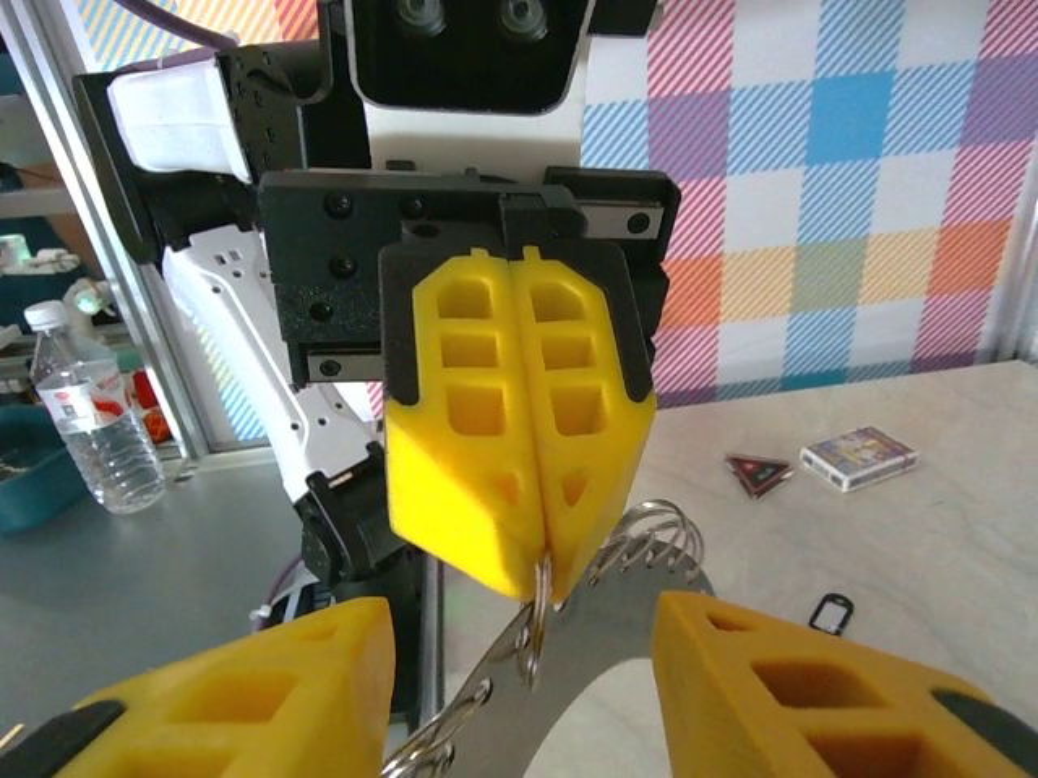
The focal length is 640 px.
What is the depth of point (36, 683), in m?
0.492
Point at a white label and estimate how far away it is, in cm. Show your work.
Position in the image: (88, 406)
Opposite edges: (80, 384), (93, 429)
Apparent span = sqrt((93 - 80)^2 + (429 - 384)^2) = 47 px
True span: about 4.6 cm
Distance = focal length * true span / apparent span = 640 * 4.6 / 47 = 62.6 cm
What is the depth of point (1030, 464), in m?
0.600
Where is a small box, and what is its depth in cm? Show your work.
Position in the image: (863, 457)
Opposite edges: (816, 472), (903, 444)
Apparent span = sqrt((903 - 816)^2 + (472 - 444)^2) = 91 px
True span: about 9.1 cm
Distance = focal length * true span / apparent span = 640 * 9.1 / 91 = 64.0 cm
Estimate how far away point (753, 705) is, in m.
0.062
